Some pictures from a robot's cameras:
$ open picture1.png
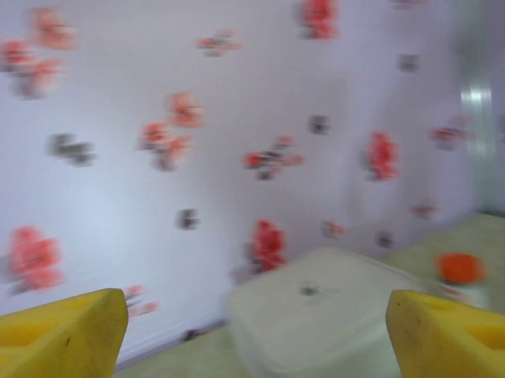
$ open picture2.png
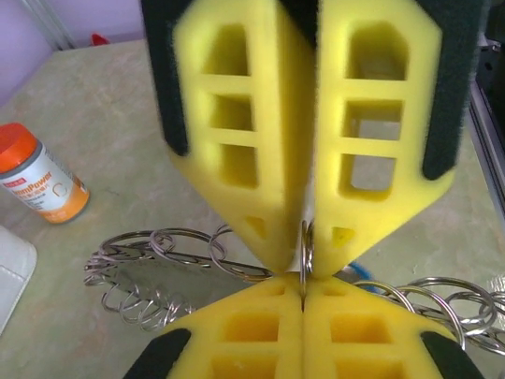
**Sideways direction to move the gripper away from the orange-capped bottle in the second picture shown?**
Right.

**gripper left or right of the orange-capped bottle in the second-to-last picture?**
Left.

